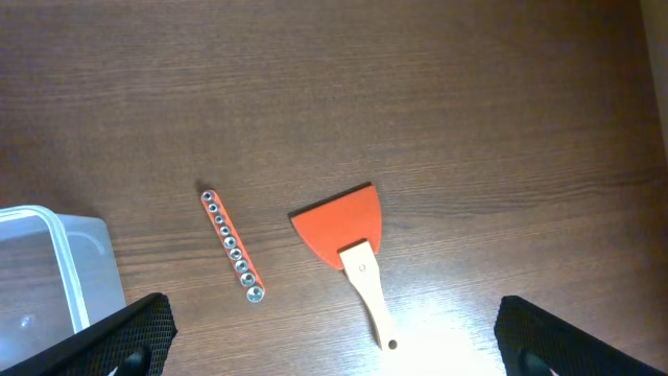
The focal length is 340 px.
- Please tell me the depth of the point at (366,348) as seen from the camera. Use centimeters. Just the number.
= 36.8
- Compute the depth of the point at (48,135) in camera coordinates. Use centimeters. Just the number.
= 32.9
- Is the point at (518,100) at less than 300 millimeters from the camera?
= No
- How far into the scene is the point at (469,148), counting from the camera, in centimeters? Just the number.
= 40.7
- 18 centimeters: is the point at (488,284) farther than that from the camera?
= Yes
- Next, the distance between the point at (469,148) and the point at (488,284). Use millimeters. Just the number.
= 163
